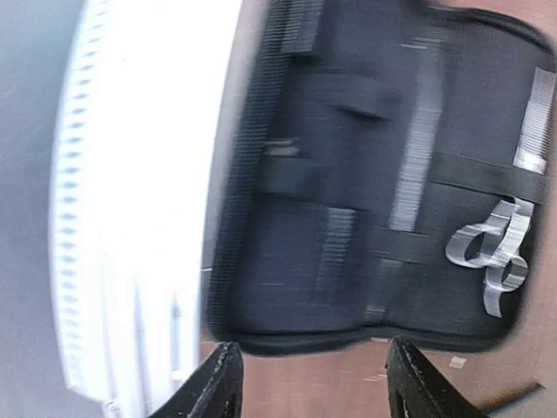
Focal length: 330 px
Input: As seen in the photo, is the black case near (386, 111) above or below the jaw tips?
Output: above
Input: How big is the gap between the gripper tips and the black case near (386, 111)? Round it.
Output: about 13 centimetres
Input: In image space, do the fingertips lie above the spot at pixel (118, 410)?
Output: yes
